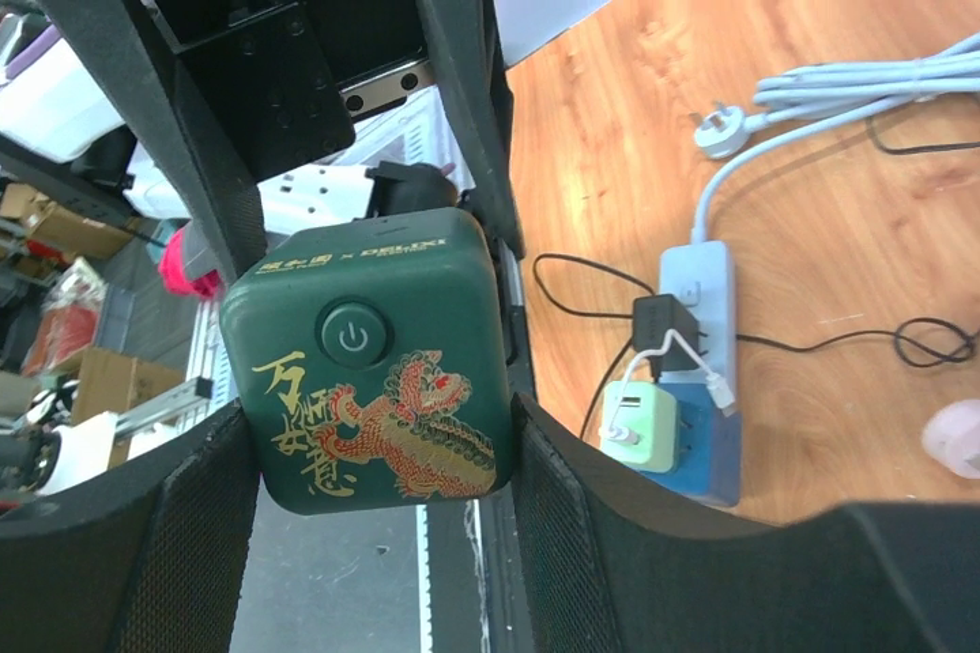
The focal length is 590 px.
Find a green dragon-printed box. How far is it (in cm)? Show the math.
Pixel: (362, 313)
Edges: (237, 379), (502, 347)
Apparent span = √((502 − 237)² + (379 − 347)²) = 267 px
Actual span ≈ 5.3 cm
Depth = focal length × actual span ÷ apparent span = 590 × 5.3 ÷ 267 = 11.7 cm
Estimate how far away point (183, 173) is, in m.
0.15
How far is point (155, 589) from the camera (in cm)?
8.2
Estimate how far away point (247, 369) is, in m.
0.12
